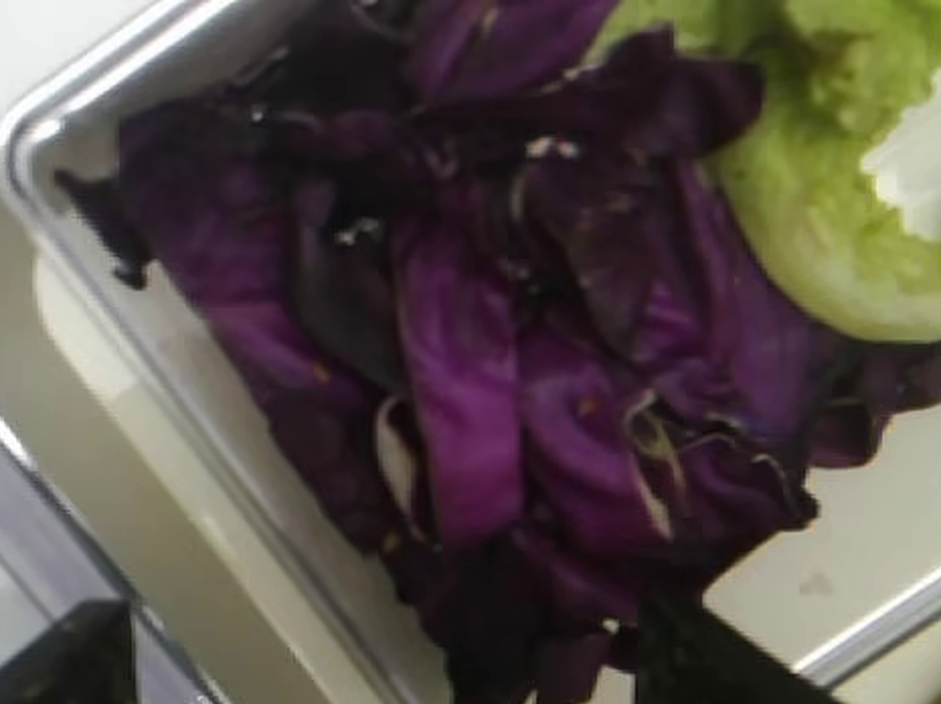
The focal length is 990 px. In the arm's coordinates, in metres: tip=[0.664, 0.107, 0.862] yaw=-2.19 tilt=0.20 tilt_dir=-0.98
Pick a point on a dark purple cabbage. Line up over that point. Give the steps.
Dark purple cabbage: at (434, 221)
Going straight down, the gripper lands at: (363, 550)
Offset right in the picture ~ 0.011 m
Offset up in the picture ~ 0.053 m
Picture right, in the arm's axes = (cos(yaw), sin(yaw)) = (cos(-2.19), sin(-2.19)) = (-0.580, -0.814)
Picture up, in the arm's axes = (-sin(yaw), cos(yaw)) = (0.814, -0.580)
Move = offset right * picture right + offset up * picture up = 0.011 * (-0.580, -0.814) + 0.053 * (0.814, -0.580) = (0.037, -0.040) m
New position = tip + move = (0.664, 0.107) + (0.037, -0.040) = (0.701, 0.067) m
Distance to move = sqrt(0.037**2 + (-0.040)**2) = 0.054 m
Lined up already (within 0.02 m)? 0.054 >= 0.02, so no
